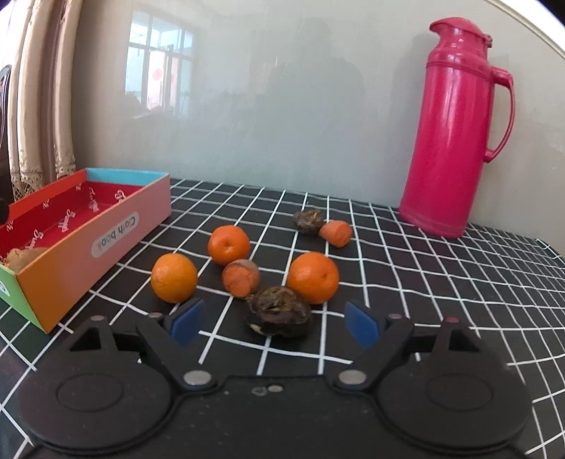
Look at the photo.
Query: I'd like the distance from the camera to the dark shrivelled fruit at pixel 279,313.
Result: around 17.2 cm
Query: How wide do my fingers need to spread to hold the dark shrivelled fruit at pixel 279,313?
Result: around 4.6 cm
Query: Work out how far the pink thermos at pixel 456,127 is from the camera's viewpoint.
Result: around 31.0 cm
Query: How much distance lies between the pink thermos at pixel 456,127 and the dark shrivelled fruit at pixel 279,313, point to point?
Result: around 38.0 cm
